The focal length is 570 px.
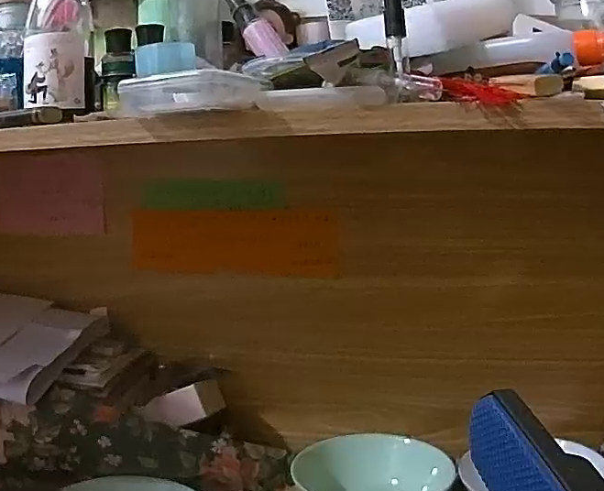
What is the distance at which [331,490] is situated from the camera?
50.7cm

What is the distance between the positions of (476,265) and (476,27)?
237 millimetres

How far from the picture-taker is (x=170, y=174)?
542 mm

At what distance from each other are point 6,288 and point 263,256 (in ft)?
1.03

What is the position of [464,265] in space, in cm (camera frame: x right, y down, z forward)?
(15.1, 1.8, 51.1)

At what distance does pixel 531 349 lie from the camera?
51.3 centimetres

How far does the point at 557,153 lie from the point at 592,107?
223mm

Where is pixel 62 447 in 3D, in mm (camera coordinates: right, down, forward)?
(-211, 184, 455)

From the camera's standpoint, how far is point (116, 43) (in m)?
0.40

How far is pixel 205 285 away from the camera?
1.827 ft

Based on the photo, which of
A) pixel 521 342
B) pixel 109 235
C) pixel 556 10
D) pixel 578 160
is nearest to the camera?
pixel 556 10

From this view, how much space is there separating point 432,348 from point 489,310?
0.07 metres

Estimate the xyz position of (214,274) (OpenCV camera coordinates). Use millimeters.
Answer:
(-85, 28, 553)

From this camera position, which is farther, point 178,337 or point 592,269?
point 178,337

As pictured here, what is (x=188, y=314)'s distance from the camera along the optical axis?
0.57m

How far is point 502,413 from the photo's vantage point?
3.99 inches

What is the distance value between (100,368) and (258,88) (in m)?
0.32

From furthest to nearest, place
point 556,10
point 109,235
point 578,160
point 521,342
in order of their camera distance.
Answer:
point 109,235, point 521,342, point 578,160, point 556,10

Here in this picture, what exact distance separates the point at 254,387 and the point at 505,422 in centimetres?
48.9

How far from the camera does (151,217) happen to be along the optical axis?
0.55 metres

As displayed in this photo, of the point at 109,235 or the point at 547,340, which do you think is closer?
the point at 547,340

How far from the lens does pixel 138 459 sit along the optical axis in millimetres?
469
